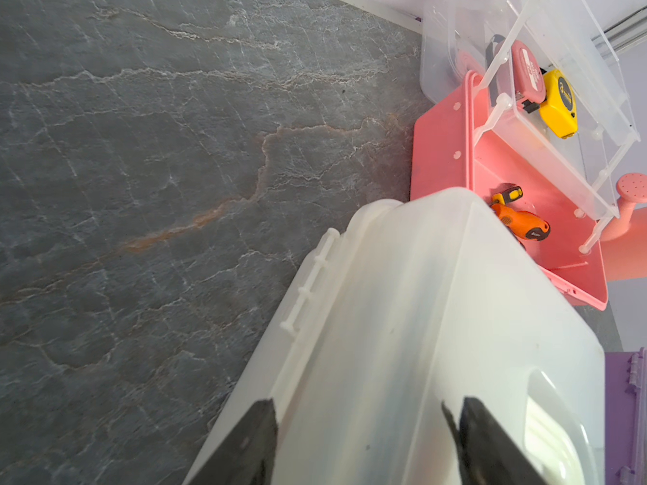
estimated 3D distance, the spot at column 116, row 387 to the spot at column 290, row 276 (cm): 10.0
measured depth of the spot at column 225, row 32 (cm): 22.5
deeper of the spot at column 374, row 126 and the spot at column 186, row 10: spot at column 374, row 126
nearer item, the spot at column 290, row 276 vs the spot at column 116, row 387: spot at column 116, row 387
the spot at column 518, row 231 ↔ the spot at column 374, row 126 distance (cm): 21.9
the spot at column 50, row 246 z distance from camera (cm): 15.8
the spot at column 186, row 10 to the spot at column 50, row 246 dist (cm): 15.4
